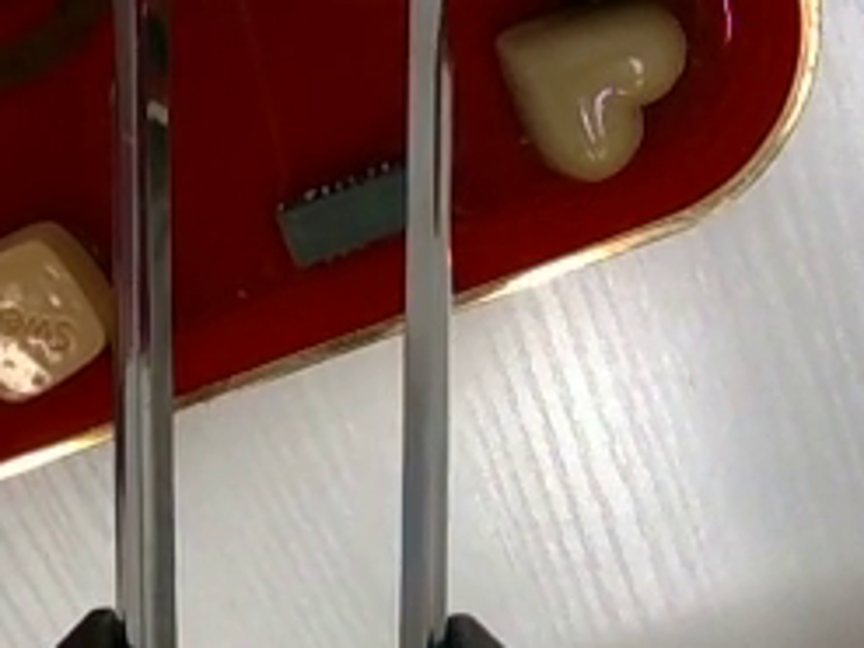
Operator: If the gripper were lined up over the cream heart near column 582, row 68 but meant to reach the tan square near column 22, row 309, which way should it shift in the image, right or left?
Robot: left
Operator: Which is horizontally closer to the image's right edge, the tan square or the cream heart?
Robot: the cream heart
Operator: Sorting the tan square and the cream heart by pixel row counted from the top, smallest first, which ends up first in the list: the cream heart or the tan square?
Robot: the cream heart
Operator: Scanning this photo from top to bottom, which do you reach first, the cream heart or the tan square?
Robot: the cream heart
